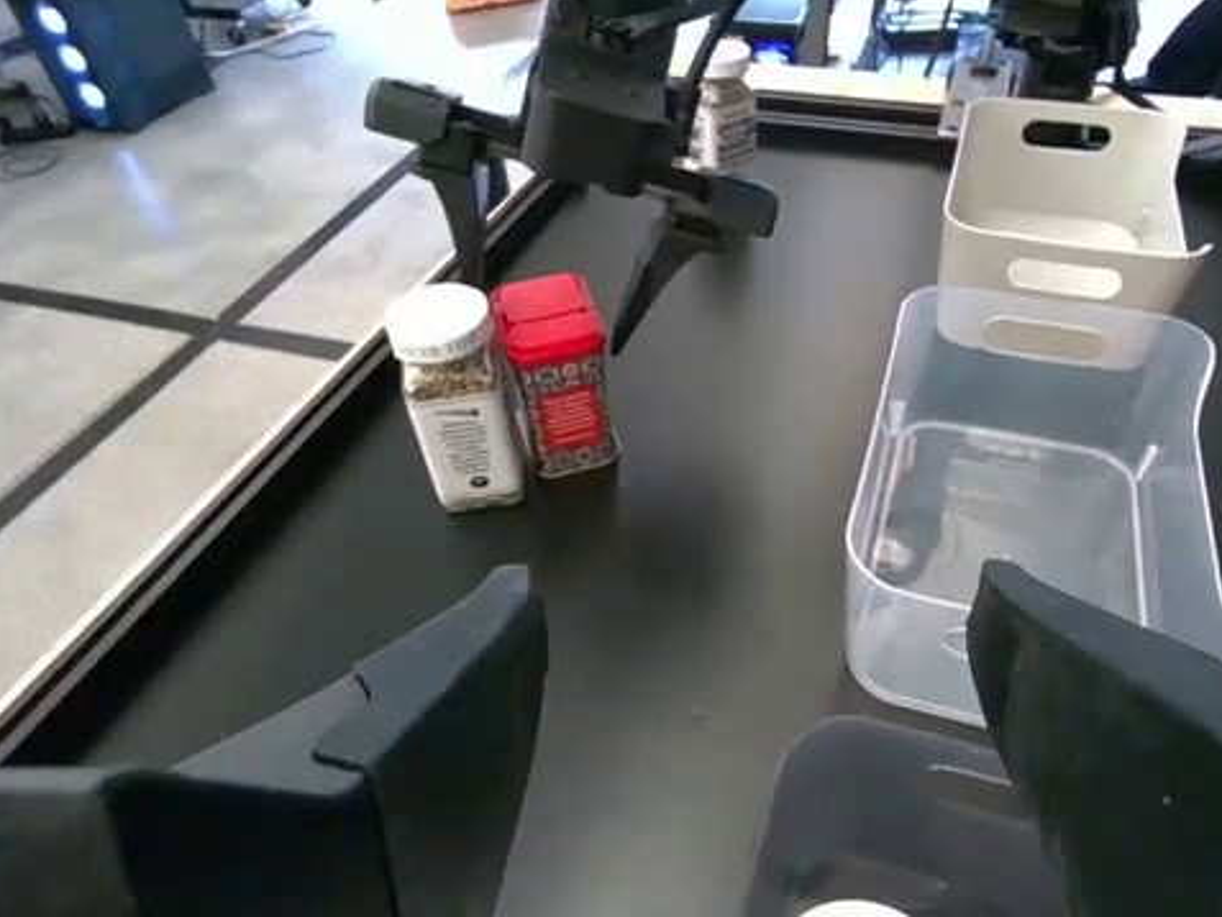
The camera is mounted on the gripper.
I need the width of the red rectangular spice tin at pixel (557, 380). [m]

0.043 m.

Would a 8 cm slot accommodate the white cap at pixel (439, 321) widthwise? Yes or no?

Yes.

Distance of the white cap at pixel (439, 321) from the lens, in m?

0.368 m.

